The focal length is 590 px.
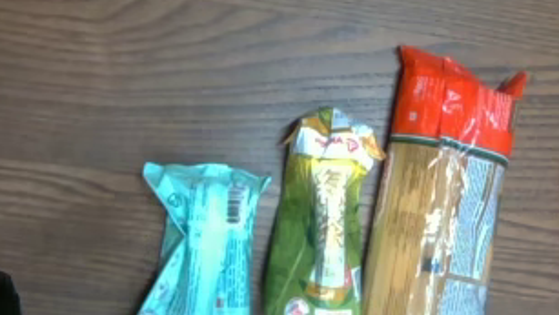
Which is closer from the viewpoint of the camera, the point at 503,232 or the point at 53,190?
the point at 53,190

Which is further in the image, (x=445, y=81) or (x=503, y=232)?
(x=503, y=232)

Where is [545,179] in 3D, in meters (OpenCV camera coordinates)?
(0.194, 0.016, 0.422)

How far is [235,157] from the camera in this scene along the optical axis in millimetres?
401

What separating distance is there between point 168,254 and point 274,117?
11.2 cm

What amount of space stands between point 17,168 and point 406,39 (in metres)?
0.276

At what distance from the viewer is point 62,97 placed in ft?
1.293

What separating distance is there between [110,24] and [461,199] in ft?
0.847

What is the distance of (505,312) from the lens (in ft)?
1.346

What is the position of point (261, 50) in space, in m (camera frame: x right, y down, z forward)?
(-0.012, -0.075, 0.409)

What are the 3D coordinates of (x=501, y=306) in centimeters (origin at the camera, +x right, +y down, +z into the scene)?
(15.4, 10.3, 41.0)

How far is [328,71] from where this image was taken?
41.3cm

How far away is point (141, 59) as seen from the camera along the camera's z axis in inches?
15.78

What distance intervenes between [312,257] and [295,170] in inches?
2.10

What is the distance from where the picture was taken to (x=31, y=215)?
38.7 centimetres

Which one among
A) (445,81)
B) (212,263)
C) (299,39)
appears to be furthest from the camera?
(299,39)

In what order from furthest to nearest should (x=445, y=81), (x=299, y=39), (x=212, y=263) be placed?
(x=299, y=39)
(x=445, y=81)
(x=212, y=263)

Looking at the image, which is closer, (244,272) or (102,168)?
(244,272)

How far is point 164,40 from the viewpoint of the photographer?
40.3 cm

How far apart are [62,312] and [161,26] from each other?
192mm

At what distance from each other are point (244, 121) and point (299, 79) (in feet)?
0.157

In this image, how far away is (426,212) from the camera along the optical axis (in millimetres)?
368

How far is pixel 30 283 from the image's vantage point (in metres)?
0.383
